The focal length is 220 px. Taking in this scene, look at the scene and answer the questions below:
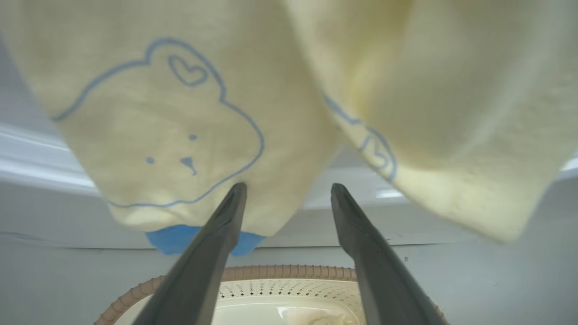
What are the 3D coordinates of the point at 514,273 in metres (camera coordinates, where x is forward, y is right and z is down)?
(0.334, 0.360, 0.189)

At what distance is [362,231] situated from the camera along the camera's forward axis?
0.245 feet

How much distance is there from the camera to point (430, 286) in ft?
1.014

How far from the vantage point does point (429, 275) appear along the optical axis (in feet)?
1.034

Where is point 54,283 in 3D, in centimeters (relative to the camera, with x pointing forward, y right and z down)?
(24.8, -28.0, 15.4)

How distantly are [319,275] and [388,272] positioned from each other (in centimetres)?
13.0

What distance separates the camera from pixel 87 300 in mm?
246

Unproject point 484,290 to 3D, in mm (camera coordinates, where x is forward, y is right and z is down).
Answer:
(316, 292, 202)

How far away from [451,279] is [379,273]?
1.194 feet

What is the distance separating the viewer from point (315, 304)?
0.253 meters

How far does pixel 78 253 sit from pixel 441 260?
49.6 cm

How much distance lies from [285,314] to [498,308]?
0.317 m

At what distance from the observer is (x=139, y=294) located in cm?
14.8

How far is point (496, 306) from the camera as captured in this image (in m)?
0.307

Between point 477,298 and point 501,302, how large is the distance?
0.042 metres

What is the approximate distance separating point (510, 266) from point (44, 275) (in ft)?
2.161

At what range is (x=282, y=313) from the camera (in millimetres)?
260

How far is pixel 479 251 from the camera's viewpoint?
0.342 metres
